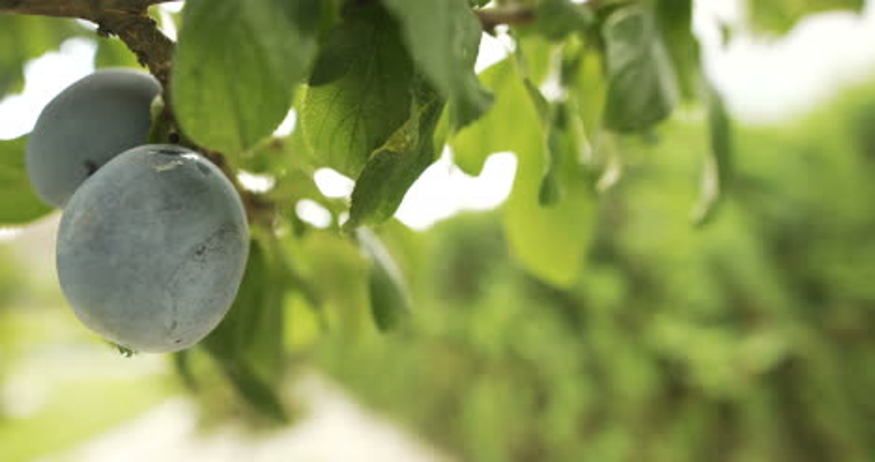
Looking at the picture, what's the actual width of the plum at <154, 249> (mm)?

around 43 mm

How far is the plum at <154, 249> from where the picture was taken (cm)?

around 24.1 cm

